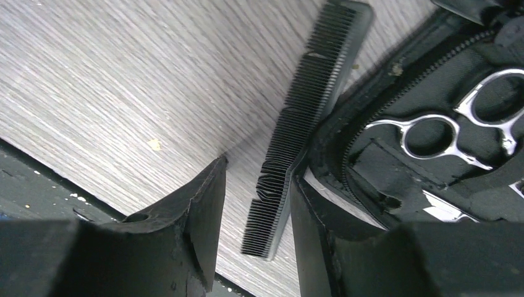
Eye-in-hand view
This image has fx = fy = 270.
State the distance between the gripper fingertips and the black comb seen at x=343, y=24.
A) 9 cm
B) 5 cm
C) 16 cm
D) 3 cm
A
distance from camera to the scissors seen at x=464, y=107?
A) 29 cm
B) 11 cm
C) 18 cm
B
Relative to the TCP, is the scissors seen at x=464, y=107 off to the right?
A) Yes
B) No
A
